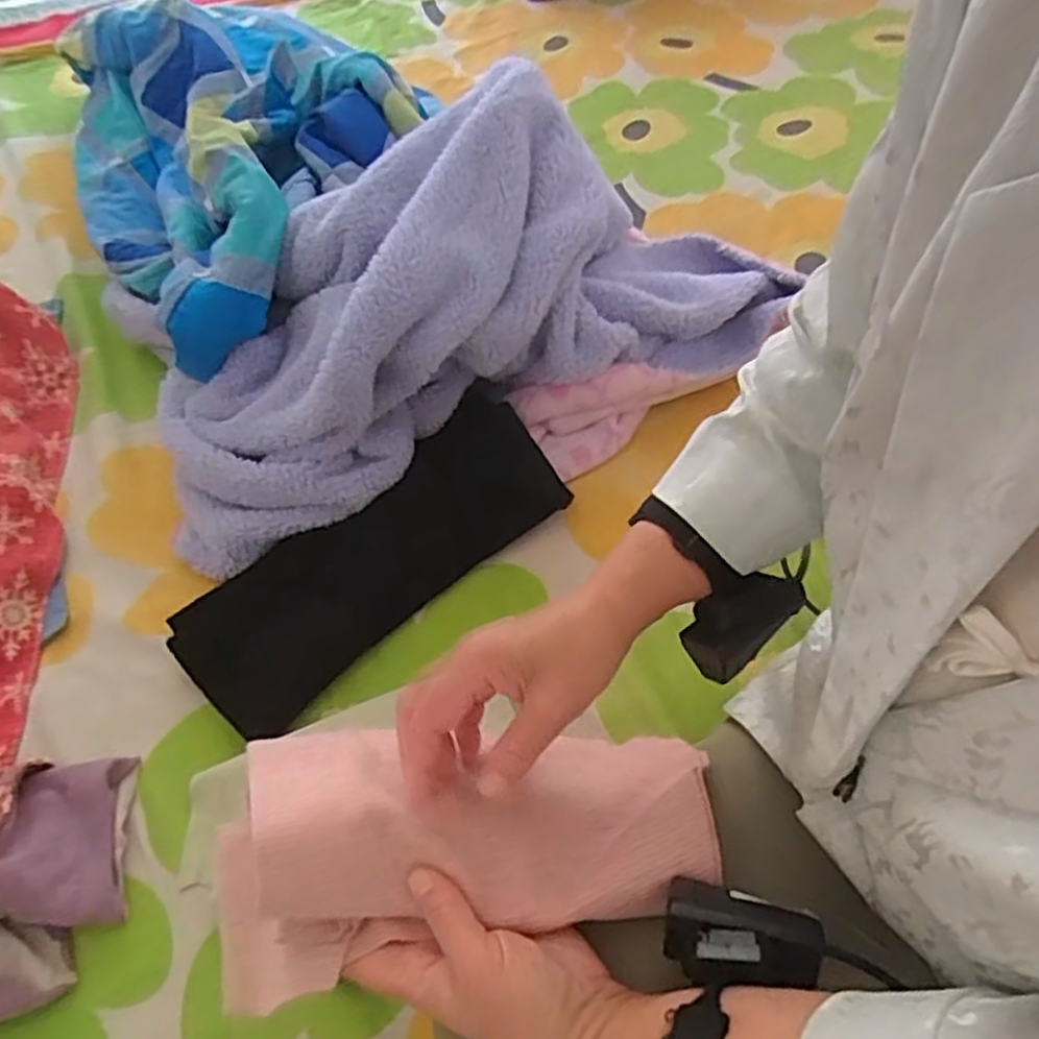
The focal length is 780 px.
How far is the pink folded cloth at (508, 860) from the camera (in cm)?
40.7
